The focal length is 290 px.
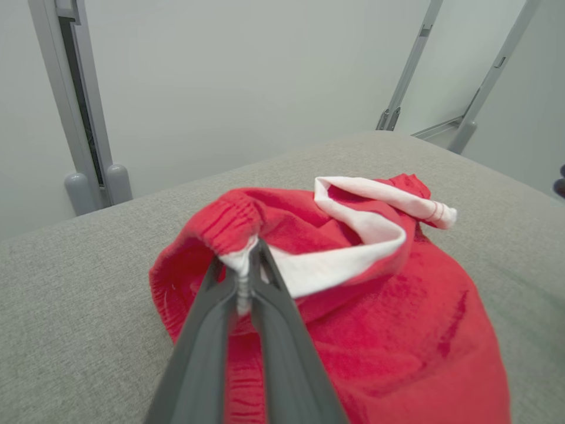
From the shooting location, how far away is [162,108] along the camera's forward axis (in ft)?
1.757

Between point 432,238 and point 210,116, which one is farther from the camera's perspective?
point 210,116

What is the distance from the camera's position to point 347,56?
82.5 centimetres

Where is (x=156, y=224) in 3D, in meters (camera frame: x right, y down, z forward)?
(-0.108, 0.011, 0.239)

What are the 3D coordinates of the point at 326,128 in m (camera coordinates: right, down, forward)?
(0.136, -0.263, 0.945)

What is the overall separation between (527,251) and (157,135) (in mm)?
589

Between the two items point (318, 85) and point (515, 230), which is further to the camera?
point (318, 85)

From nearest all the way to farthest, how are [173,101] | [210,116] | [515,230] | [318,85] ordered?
1. [515,230]
2. [173,101]
3. [210,116]
4. [318,85]

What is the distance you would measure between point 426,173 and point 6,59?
0.588 meters

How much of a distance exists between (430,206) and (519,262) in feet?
0.531

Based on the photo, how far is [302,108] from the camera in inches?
32.36

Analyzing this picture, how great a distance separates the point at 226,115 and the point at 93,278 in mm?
543

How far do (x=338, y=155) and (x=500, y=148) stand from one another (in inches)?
27.95

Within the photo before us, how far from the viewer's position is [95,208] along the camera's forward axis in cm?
51.9

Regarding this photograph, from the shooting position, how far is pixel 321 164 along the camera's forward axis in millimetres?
397

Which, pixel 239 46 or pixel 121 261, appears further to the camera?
pixel 239 46

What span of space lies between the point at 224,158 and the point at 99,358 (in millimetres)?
626

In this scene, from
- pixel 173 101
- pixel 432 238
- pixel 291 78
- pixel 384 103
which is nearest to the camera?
pixel 432 238

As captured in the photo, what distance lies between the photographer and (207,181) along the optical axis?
320mm

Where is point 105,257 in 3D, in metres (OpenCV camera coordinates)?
(-0.130, 0.033, 0.198)

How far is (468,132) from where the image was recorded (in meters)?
0.960

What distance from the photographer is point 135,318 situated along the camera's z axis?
16.2 cm

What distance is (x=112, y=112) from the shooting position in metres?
0.474
